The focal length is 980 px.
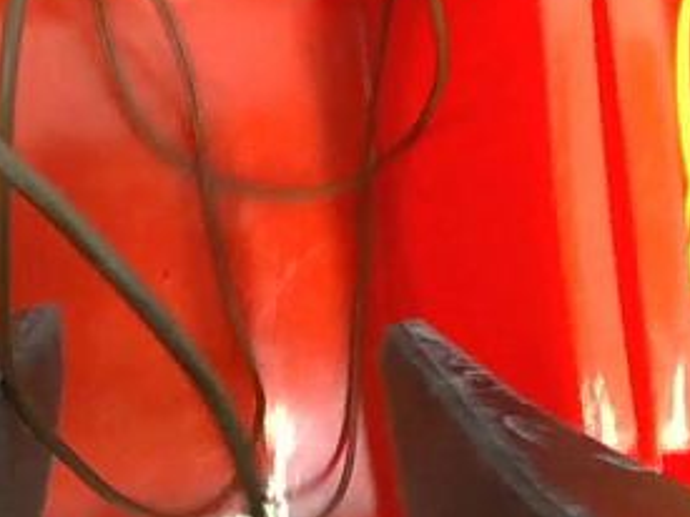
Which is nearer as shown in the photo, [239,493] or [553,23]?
[553,23]

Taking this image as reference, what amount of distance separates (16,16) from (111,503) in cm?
10.3

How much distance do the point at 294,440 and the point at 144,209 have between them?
0.06 metres

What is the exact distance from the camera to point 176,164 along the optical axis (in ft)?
0.68

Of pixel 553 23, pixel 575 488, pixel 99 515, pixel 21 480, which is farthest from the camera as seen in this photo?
pixel 99 515

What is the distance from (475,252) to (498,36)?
0.04m

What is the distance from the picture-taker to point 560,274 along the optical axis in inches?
5.88

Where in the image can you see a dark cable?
(8,106)

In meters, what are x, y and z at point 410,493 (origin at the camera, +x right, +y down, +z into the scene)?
(0.009, 0.032, 0.137)

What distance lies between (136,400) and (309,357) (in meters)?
0.04

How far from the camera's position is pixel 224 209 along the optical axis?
0.688ft

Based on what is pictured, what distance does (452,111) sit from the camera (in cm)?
17.8

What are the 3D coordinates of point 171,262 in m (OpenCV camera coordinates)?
(-0.037, 0.001, 0.207)

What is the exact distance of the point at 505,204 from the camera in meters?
0.16

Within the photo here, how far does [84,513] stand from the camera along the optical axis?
20.0 centimetres

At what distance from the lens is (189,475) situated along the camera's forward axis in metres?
0.21

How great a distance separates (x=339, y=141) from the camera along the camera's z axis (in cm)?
21.7

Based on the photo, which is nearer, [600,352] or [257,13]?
[600,352]
